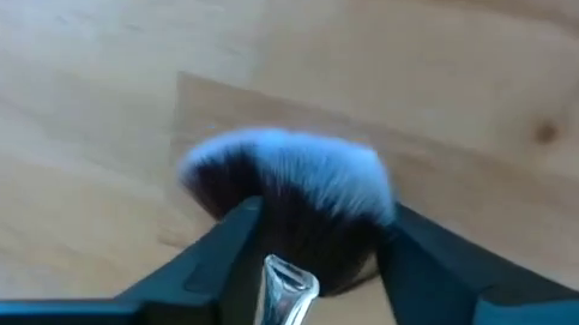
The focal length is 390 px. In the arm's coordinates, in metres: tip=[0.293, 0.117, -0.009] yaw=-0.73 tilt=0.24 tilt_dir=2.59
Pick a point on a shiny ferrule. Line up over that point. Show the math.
Shiny ferrule: pixel (285, 290)
Where the gripper would land: (326, 216)
Gap right in the image ≈ -0.009 m
Gap up in the image ≈ -0.019 m
Image right, in the arm's axes = (cos(yaw), sin(yaw)) = (cos(-0.73), sin(-0.73)) = (0.745, -0.667)
Image up, in the arm's axes = (-sin(yaw), cos(yaw)) = (0.667, 0.745)
Move = gap right × image right + gap up × image up = -0.009 × (0.745, -0.667) + (-0.019) × (0.667, 0.745) = (-0.019, -0.008) m
Goal = tip + move = (0.293, 0.117) + (-0.019, -0.008) = (0.274, 0.109) m
Length of the move = √((-0.019)² + (-0.008)²) = 0.021 m
Lined up before moving (within 0.02 m)? 0.021 ≥ 0.02, so no
